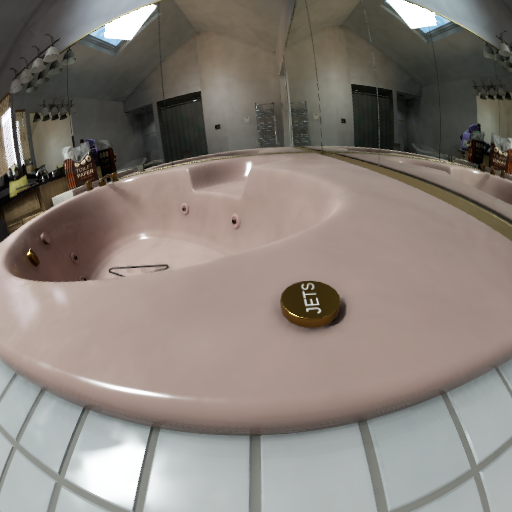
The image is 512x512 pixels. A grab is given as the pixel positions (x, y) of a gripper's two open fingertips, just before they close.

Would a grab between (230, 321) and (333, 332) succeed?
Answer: No

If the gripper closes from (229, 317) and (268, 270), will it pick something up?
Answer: No

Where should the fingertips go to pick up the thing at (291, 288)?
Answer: [[262, 303], [356, 308]]

